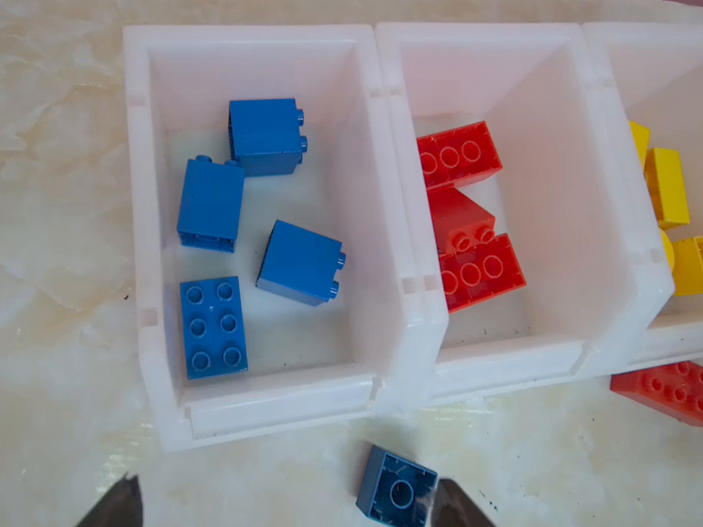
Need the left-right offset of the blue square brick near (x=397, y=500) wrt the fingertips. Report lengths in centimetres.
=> Right 5.8 centimetres.
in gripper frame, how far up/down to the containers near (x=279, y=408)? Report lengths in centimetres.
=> Down 6.7 centimetres.
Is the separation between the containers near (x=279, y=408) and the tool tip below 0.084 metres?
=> No.
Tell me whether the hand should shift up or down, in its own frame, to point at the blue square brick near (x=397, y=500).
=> Down.
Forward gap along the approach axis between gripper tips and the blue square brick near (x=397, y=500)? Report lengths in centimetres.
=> 8.6 centimetres.
